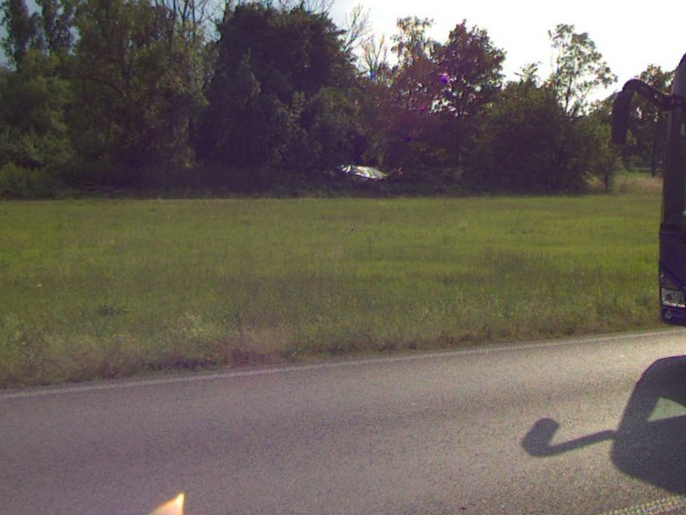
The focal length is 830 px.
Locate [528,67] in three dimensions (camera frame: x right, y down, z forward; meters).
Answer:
(15.83, -15.56, 69.68)

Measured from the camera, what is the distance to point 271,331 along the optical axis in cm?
878

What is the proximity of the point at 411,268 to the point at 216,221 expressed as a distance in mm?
12707

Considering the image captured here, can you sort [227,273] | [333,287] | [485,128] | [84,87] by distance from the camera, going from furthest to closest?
[485,128] > [84,87] > [227,273] > [333,287]

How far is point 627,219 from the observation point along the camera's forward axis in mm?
32445

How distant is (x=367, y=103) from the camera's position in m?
64.5

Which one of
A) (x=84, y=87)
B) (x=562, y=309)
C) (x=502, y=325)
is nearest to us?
(x=502, y=325)

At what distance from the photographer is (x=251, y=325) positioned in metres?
8.68

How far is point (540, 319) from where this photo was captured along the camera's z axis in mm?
9826

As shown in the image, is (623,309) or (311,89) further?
(311,89)

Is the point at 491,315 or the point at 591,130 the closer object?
the point at 491,315

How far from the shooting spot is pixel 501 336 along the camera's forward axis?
877 centimetres

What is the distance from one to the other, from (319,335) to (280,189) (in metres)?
38.5

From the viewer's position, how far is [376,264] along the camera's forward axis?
16.1 meters

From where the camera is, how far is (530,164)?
222 ft

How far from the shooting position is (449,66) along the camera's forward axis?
66.0 m

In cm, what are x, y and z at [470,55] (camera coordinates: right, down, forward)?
(1042, -1573, 6642)

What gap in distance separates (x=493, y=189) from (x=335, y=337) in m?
45.5

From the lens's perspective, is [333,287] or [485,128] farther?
[485,128]

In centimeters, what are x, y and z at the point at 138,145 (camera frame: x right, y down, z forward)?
(-1113, -589, 4554)

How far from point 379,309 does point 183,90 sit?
3830 centimetres

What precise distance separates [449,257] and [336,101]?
149 ft

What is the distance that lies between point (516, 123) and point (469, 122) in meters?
4.66
